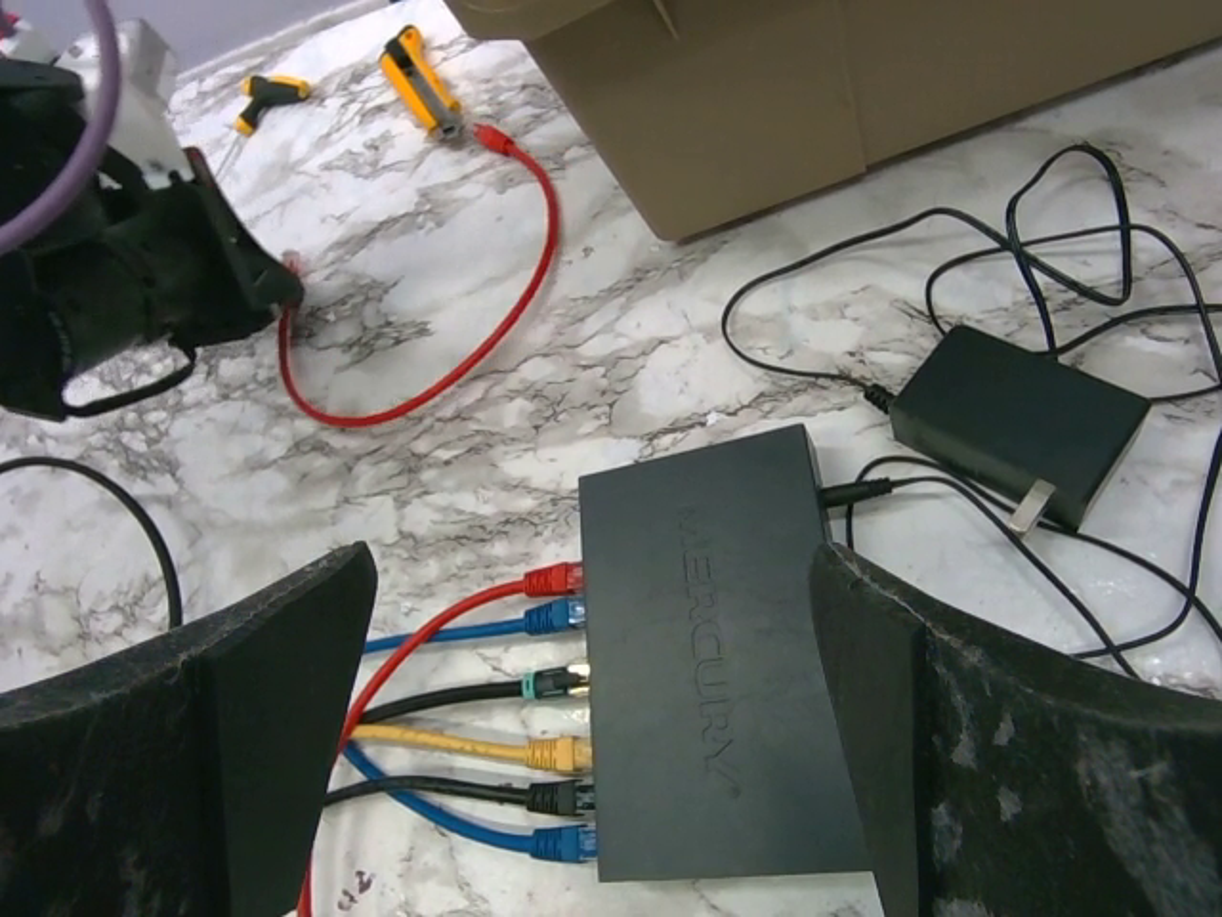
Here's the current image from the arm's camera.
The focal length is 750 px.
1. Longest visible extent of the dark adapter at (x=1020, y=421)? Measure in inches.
It's about 2.8 inches long.
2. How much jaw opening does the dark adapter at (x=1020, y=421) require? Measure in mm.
Around 49 millimeters across.
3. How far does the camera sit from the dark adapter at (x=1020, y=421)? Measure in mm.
Maybe 257 millimeters.
